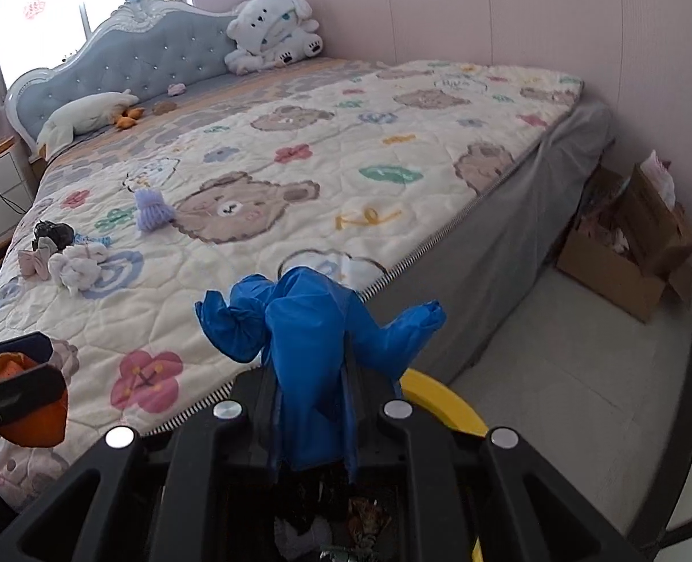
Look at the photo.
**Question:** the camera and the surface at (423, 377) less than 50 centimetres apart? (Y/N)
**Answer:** Y

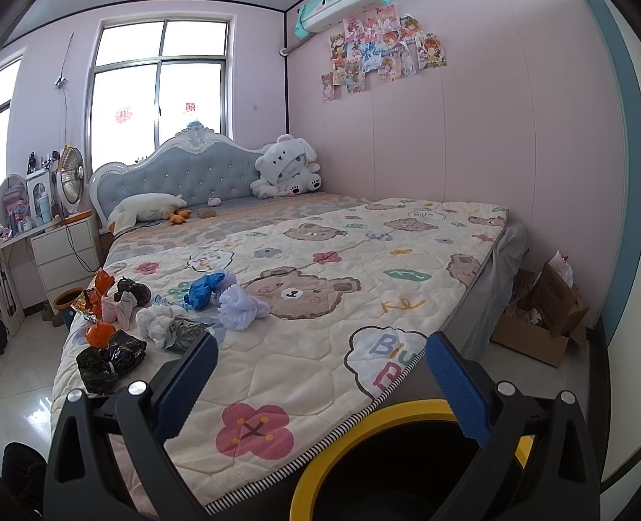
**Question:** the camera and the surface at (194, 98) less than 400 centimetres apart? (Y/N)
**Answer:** Y

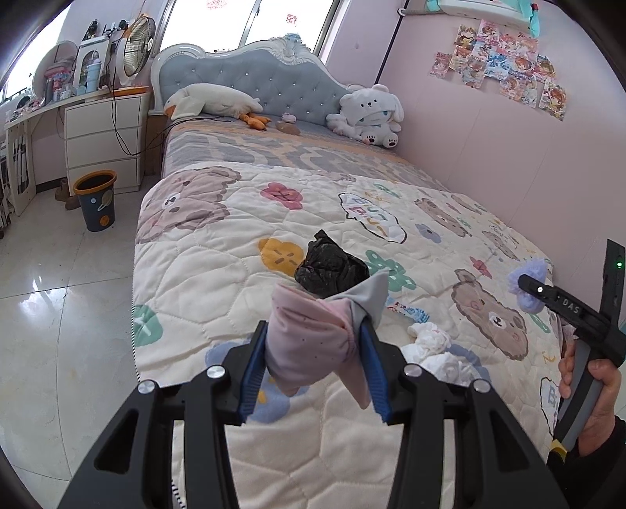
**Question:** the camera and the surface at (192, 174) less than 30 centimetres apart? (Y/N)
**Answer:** N

